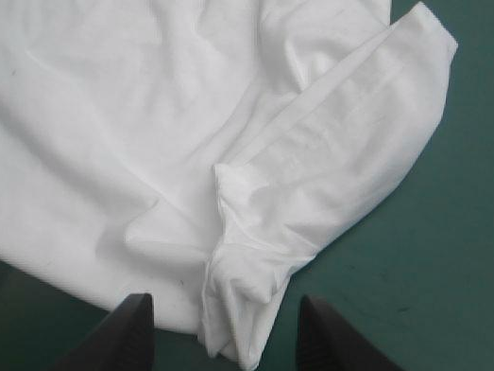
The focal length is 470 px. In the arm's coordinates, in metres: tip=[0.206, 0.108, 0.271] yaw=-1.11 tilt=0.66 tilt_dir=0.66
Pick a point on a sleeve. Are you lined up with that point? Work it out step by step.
Sleeve: pixel (344, 142)
Where the gripper would land if lowered straight down: (263, 336)
Offset right in the image ≈ 0.056 m
Offset up in the image ≈ 0.128 m
Image right, in the arm's axes = (cos(yaw), sin(yaw)) = (cos(-1.11), sin(-1.11)) = (0.445, -0.896)
Image up, in the arm's axes = (-sin(yaw), cos(yaw)) = (0.896, 0.445)
Move = offset right · image right + offset up · image up = 0.056 · (0.445, -0.896) + 0.128 · (0.896, 0.445) = (0.140, 0.007) m
New position = tip + move = (0.206, 0.108) + (0.140, 0.007) = (0.346, 0.115) m
Distance to move = √(0.140² + 0.007²) = 0.140 m
Lined up (within 0.02 m)? 0.140 ≥ 0.02, so no
